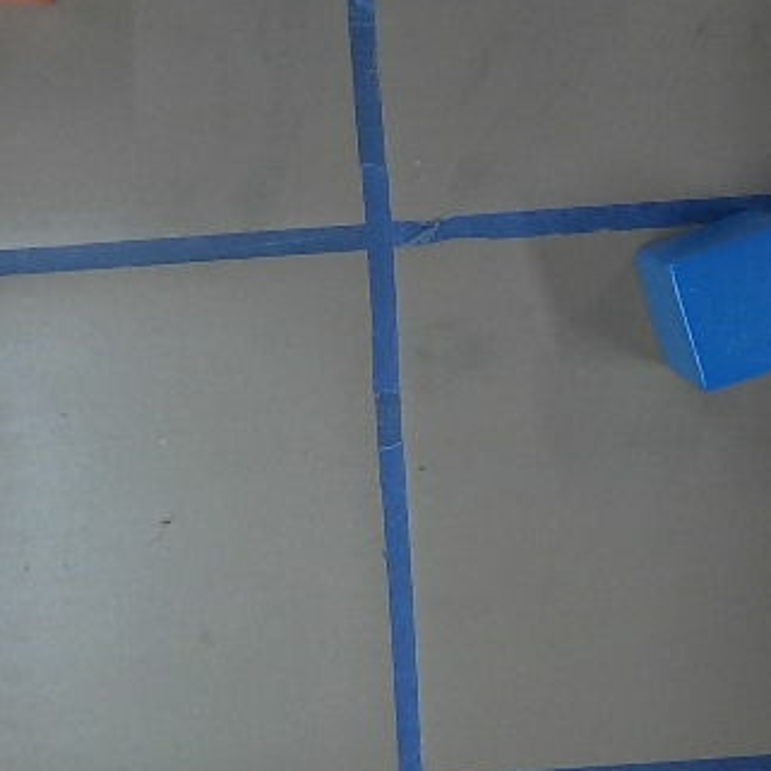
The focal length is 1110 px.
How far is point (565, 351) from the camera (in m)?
0.44
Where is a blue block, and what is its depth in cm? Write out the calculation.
Position in the image: (733, 287)
Edges: (714, 225), (761, 374)
Span in pixels = √((761 − 714)² + (374 − 225)²) = 156 px
Actual span ≈ 5.7 cm
Depth = focal length × actual span ÷ span in pixels = 1110 × 5.7 ÷ 156 = 40.6 cm
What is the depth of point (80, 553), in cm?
45.6
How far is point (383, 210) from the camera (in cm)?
42.5
